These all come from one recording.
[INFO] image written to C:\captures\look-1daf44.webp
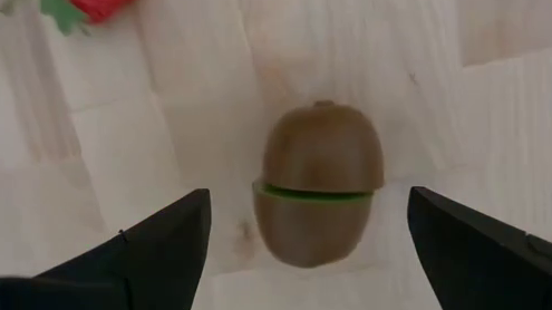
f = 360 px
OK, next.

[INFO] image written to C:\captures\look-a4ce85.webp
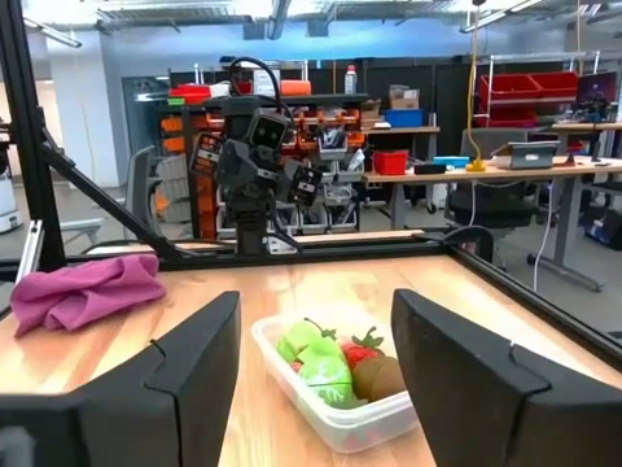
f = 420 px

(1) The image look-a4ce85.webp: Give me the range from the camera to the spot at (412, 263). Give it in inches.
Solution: 30.1
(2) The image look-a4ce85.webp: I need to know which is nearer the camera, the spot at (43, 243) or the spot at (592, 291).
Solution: spot at (43, 243)
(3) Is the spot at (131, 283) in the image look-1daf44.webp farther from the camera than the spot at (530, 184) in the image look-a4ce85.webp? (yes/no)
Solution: No.
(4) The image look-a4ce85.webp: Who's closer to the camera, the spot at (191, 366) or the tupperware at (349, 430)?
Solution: spot at (191, 366)
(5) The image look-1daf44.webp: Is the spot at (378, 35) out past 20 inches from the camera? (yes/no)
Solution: No.
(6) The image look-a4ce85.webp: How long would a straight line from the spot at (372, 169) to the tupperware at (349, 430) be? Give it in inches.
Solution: 91.7
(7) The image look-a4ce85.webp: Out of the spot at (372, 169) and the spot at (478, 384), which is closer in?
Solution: spot at (478, 384)
